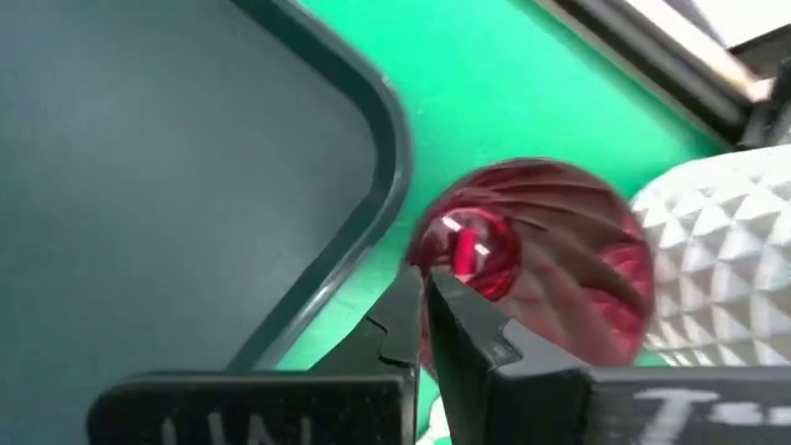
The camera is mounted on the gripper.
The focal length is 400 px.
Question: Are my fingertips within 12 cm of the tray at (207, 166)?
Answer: No.

